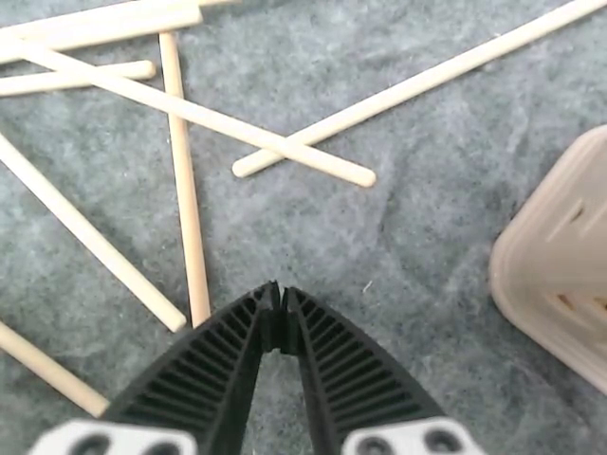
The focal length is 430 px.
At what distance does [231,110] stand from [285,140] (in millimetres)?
22

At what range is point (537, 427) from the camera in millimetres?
125

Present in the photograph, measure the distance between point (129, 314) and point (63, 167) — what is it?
5.6 centimetres

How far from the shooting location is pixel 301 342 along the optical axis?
10.7 cm

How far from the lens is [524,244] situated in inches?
5.13

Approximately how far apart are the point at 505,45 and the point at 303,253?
94 mm

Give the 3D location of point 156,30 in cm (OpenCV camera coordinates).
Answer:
(-5.0, -6.7, 15.1)

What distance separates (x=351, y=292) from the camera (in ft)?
0.442

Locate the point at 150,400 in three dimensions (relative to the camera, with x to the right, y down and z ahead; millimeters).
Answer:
(-29, 34, 84)

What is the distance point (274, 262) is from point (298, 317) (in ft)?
0.103

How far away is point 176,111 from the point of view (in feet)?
0.477

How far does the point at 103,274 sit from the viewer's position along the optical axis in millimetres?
140

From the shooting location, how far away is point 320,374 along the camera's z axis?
0.299ft

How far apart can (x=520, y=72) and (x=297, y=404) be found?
12.7cm

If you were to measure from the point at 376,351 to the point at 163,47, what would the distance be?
0.401 feet

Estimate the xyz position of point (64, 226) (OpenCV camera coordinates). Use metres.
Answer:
(-0.078, 0.001, 0.144)

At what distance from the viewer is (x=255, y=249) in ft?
0.456

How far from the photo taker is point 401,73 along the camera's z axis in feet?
0.472
